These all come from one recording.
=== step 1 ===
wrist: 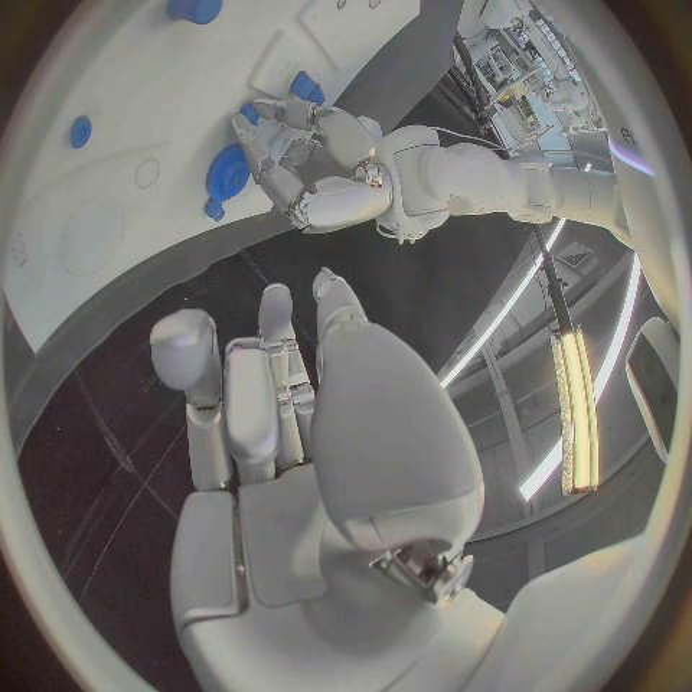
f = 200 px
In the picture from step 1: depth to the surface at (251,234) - 0.35 m
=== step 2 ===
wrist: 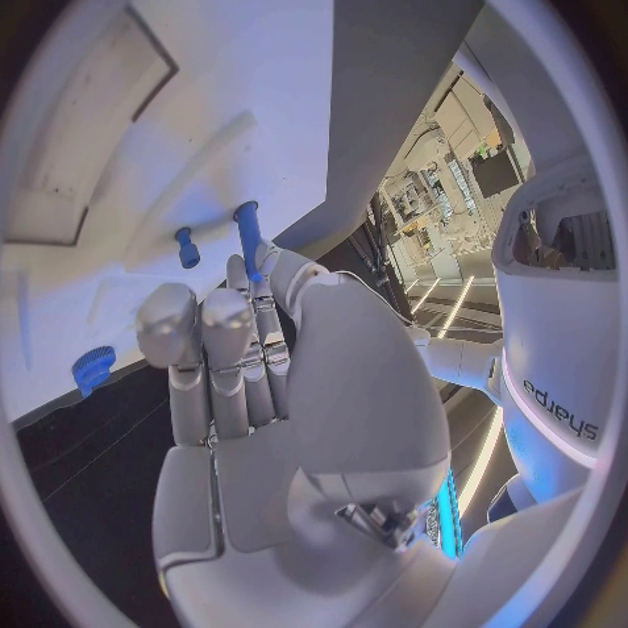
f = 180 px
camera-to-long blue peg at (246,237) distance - 0.12 m
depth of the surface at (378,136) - 0.15 m
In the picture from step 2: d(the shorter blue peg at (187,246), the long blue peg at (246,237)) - 0.04 m
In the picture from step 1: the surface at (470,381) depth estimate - 2.37 m
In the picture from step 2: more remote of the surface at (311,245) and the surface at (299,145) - the surface at (311,245)
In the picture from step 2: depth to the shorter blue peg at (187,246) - 0.09 m
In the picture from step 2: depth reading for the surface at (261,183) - 0.12 m
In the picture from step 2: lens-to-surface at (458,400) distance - 2.65 m
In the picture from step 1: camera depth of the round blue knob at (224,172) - 0.16 m
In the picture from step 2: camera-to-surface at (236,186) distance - 0.10 m
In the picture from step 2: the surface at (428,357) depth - 0.40 m
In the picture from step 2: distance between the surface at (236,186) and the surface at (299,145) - 0.05 m
